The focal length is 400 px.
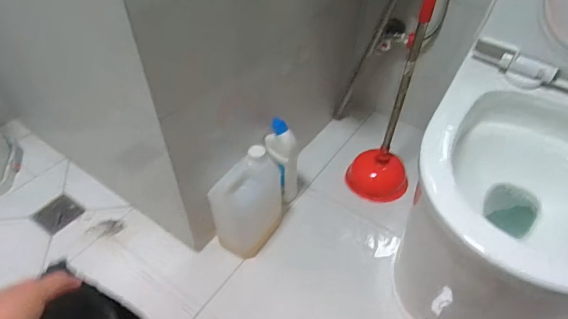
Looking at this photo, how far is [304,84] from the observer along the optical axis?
102.8 cm

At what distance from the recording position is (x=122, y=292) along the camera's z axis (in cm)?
80.5

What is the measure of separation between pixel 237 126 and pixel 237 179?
0.233m

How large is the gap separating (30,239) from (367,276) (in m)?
0.804

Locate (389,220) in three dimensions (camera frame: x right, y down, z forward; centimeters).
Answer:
(25.6, 14.8, 96.1)

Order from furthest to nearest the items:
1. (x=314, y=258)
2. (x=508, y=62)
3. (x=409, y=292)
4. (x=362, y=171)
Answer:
(x=362, y=171)
(x=314, y=258)
(x=409, y=292)
(x=508, y=62)

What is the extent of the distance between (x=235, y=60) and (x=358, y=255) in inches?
21.81

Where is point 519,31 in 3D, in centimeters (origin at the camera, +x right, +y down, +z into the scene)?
(40.4, -22.0, 67.9)

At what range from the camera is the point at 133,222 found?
0.978 metres

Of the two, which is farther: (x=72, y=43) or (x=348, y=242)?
(x=72, y=43)

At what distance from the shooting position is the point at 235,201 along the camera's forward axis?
0.808 meters

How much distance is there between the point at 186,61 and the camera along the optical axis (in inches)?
37.74

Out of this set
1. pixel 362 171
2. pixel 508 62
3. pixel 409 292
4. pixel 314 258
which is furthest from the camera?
pixel 362 171

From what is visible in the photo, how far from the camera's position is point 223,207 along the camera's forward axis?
807mm

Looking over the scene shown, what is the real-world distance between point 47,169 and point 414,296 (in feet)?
3.271

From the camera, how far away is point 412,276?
0.794 m

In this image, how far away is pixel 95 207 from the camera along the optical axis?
1.014 meters

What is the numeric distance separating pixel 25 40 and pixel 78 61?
0.137m

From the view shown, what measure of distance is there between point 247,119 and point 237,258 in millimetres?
340

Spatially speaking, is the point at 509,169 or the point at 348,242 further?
the point at 348,242

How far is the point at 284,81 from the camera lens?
0.980m

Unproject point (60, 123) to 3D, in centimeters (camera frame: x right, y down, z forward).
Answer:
(-66.8, -10.7, 118.3)

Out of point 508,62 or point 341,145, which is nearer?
point 508,62
